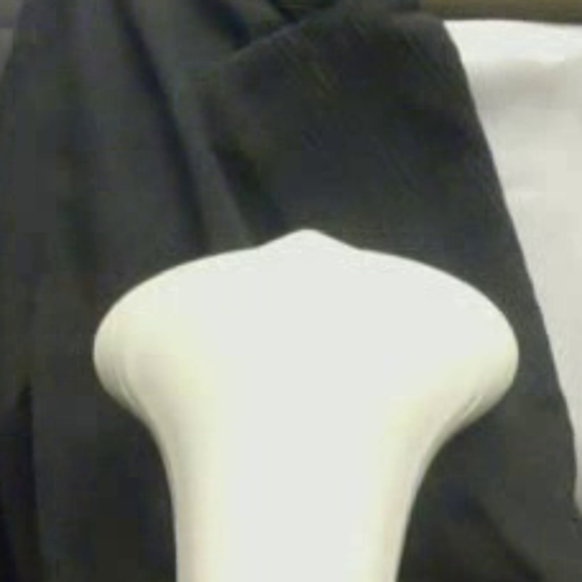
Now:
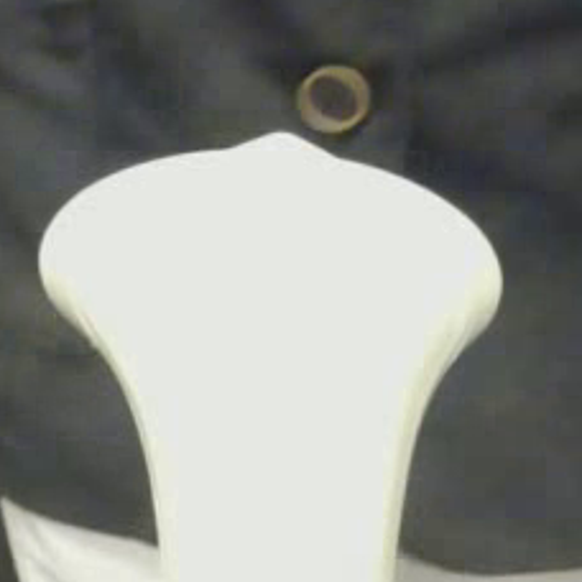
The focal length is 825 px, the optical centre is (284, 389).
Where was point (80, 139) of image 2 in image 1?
out of view
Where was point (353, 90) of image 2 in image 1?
out of view
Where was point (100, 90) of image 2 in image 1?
out of view
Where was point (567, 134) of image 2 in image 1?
out of view
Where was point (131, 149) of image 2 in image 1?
out of view
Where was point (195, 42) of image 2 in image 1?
out of view
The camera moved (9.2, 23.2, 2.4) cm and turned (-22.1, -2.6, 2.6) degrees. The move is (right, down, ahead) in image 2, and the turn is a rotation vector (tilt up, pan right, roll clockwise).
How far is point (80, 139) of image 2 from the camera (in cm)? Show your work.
Match in image 1: out of view, so can't triangulate
Estimated depth ≈ 27.7 cm
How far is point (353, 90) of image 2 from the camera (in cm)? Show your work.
Match in image 1: out of view, so can't triangulate
Estimated depth ≈ 25.0 cm
